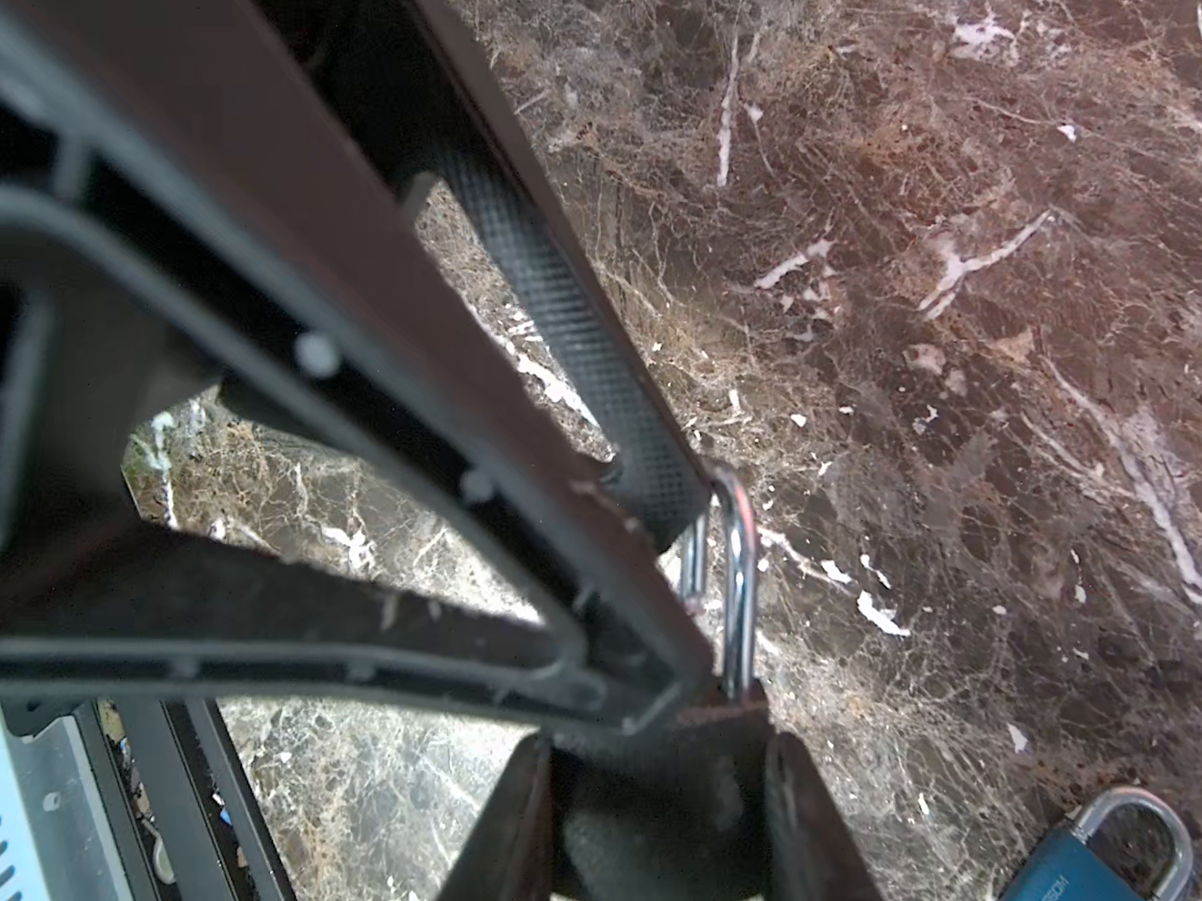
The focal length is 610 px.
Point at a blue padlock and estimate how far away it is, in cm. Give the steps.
Pixel: (1067, 900)
Endpoints: (1024, 865), (1194, 865)
Size in pixels = 1194 − 1024 = 170 px
Actual size ≈ 5.3 cm
Depth = focal length × actual size / size in pixels = 610 × 5.3 / 170 = 19.0 cm
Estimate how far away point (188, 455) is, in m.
0.310
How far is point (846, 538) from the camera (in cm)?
24.6
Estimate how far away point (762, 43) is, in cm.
31.9
